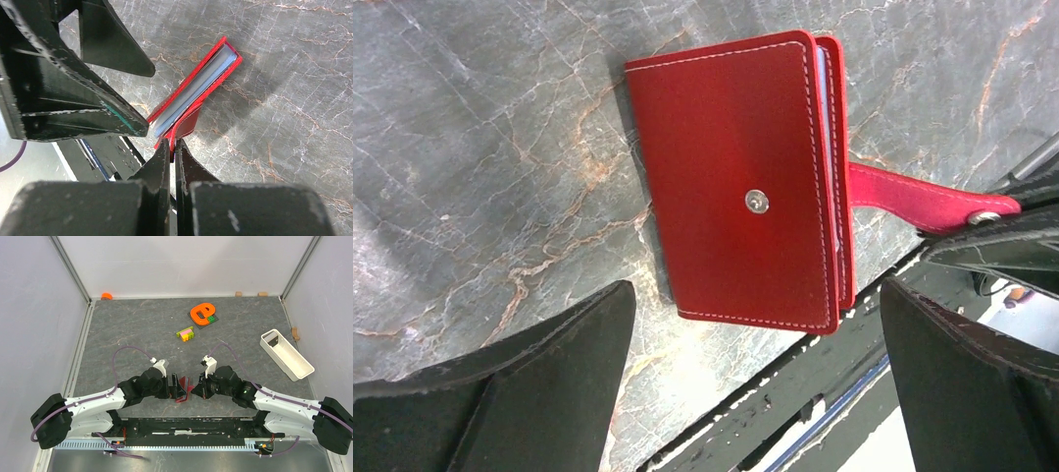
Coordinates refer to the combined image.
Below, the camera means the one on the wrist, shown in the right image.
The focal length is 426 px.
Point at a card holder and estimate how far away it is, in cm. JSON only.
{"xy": [741, 187], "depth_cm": 15.3}
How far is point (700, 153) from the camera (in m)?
0.154
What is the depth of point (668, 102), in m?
0.151
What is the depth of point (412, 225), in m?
0.130
